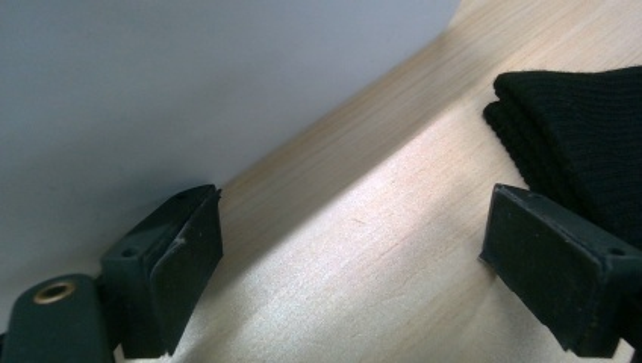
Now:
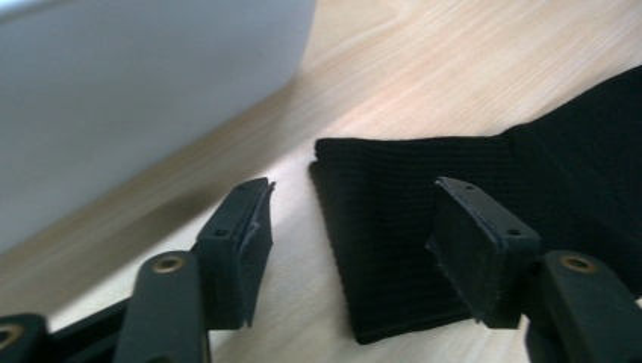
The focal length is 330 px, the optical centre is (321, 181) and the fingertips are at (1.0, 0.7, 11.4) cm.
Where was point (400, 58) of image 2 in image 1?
[551, 3]
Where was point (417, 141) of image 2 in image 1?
[610, 73]
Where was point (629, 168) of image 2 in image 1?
out of view
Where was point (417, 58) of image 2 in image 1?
[569, 2]
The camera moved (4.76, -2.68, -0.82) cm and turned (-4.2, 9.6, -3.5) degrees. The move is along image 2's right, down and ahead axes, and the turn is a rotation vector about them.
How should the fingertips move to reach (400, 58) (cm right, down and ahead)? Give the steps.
Match in image 1: (551, 3)
Lens distortion: small
Without the rotation = (551, 3) rotated by (4.2, -9.6, 3.5) degrees = (494, 2)
Disparity in x = 494 - 400 = 94 px
Pixels from centre = 494 - 321 = 173 px
Depth = (focal length · move right - pixels from centre · move ahead) / disparity = (330 · 4.76 - 173 · (-0.82)) / 94 = (1570.8 - (-141.86)) / 94 = 1712.66 / 94 = 18.2 cm
Right of the camera = (x - centre x) · depth / focal length = (400 - 321) · 18.2 / 330 = 4.4 cm
Down from the camera = (y - centre y) · depth / focal length = (58 - 181) · 18.2 / 330 = -6.8 cm
From the fingertips = (right, down, depth) - fingertips = (4.4, -6.8, 18.2) - (1.0, 0.7, 11.4) = (3.4, -7.5, 6.8) cm
Between the fingers? no
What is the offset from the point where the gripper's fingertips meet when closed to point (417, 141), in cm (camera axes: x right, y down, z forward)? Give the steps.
Match in image 1: (610, 73)
Lens distortion: small
Without the rotation = (610, 73) rotated by (4.2, -9.6, 3.5) degrees = (535, 75)
Disparity in x = 535 - 417 = 118 px
Pixels from centre = 535 - 321 = 214 px
Depth = (focal length · move right - pixels from centre · move ahead) / disparity = (330 · 4.76 - 214 · (-0.82)) / 118 = (1570.8 - (-175.48)) / 118 = 1746.28 / 118 = 14.8 cm
Right of the camera = (x - centre x) · depth / focal length = (417 - 321) · 14.8 / 330 = 4.3 cm
Down from the camera = (y - centre y) · depth / focal length = (141 - 181) · 14.8 / 330 = -1.8 cm
From the fingertips = (right, down, depth) - fingertips = (4.3, -1.8, 14.8) - (1.0, 0.7, 11.4) = (3.3, -2.5, 3.4) cm
Between the fingers? no
